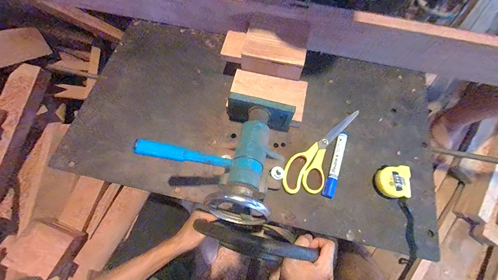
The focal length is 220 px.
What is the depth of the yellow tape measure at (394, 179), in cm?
41.3
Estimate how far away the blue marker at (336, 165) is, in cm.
43.0
